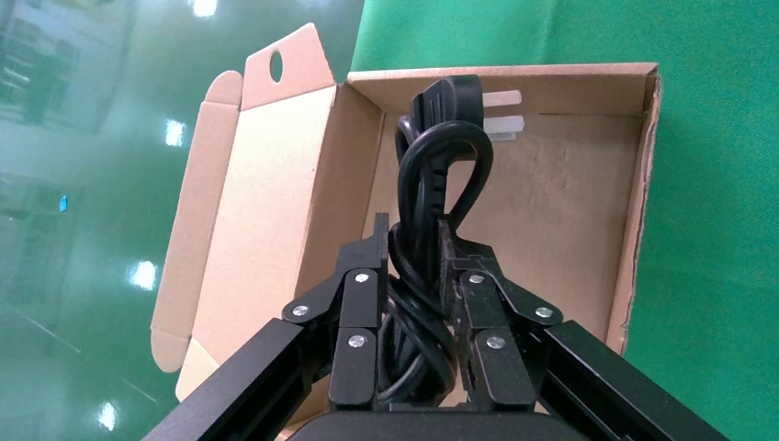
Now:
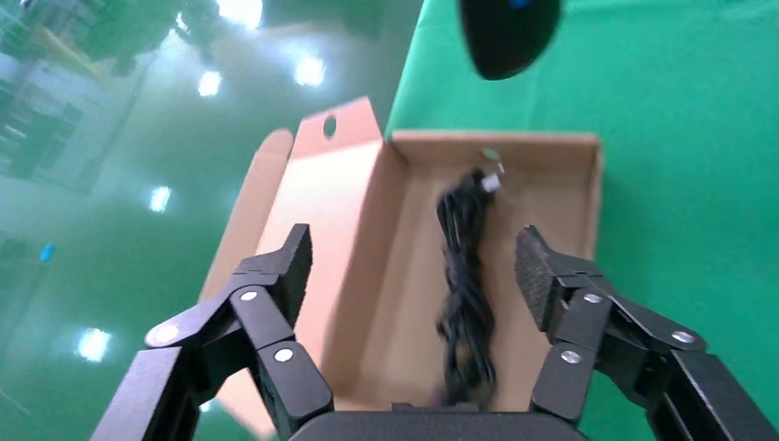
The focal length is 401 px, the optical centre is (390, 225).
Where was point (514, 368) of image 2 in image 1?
hidden
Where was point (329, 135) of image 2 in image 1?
[276, 77]
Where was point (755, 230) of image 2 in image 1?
out of view
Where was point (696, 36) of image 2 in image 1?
out of view
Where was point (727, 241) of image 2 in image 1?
out of view
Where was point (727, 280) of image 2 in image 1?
out of view
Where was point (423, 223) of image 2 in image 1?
hidden
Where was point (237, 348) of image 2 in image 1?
on the gripper
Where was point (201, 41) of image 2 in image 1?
out of view
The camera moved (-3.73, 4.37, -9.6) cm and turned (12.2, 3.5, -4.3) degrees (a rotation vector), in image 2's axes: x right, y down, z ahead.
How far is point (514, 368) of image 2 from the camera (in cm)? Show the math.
In image 1: hidden, so can't triangulate
Depth by eye: about 30.6 cm
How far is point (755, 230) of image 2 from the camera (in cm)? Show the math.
In image 1: out of view, so can't triangulate
Depth by eye: about 27.6 cm
